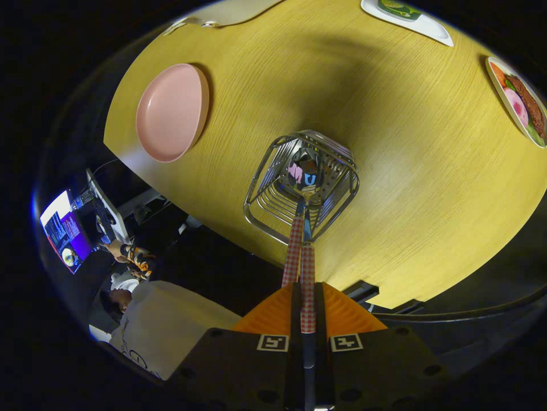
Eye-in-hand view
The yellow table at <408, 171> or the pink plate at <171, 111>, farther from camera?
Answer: the pink plate
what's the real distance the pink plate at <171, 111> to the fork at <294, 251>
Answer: 0.335 m
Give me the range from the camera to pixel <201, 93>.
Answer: 0.205 m
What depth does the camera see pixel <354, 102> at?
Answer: 0.171 m
